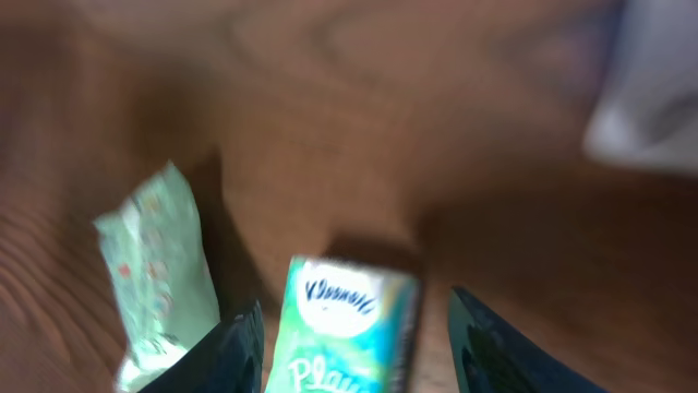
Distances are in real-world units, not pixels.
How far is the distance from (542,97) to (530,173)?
0.117 feet

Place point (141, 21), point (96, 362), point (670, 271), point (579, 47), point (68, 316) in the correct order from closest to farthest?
point (670, 271), point (579, 47), point (96, 362), point (68, 316), point (141, 21)

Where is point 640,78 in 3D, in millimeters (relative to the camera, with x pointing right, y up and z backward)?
(121, 48, -143)

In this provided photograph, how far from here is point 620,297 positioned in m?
0.129

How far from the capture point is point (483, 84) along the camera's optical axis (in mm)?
170

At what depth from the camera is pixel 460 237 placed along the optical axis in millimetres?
156

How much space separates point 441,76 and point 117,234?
197 millimetres

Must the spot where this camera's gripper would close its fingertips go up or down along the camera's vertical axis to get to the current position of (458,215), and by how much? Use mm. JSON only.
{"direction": "up", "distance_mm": 26}

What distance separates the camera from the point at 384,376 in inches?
5.07

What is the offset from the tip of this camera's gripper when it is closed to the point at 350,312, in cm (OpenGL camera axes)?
(0.2, -1.0, -4.1)

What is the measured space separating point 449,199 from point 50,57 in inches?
16.22

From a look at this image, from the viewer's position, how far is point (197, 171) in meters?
0.229

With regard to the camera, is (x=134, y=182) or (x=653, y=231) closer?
(x=653, y=231)

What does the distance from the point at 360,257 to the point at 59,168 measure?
278mm

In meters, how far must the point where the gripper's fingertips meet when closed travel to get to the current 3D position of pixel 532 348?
0.047

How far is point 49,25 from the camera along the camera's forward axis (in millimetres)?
367

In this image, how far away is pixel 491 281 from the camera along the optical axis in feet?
0.483

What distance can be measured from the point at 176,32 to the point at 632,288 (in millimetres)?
326

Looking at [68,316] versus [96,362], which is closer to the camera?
[96,362]

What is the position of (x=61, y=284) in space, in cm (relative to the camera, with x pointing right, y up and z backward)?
(-20.5, -6.5, -25.3)

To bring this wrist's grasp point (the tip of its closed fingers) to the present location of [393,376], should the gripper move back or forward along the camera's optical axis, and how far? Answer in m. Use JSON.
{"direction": "forward", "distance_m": 0.037}

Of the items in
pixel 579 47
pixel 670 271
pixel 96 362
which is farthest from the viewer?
pixel 96 362

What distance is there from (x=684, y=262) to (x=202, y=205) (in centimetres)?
23.1

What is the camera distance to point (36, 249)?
276 mm

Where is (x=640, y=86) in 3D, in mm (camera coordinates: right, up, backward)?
(120, 44, -142)

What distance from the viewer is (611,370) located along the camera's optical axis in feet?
0.410
